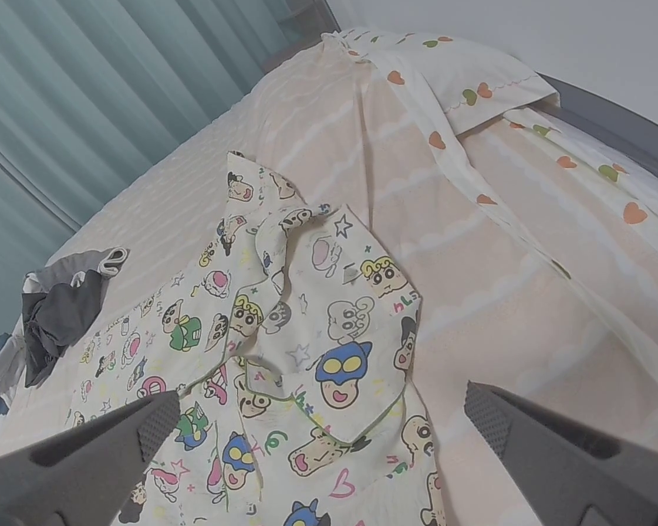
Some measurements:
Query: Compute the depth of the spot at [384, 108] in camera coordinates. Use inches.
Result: approx. 14 inches
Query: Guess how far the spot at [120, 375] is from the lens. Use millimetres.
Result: approx. 406 millimetres
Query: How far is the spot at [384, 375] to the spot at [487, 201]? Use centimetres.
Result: approx. 20 centimetres
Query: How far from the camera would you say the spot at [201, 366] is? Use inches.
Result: approx. 13 inches
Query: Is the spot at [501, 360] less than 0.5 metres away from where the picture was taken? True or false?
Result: true
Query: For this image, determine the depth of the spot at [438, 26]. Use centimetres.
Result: approx. 47 centimetres
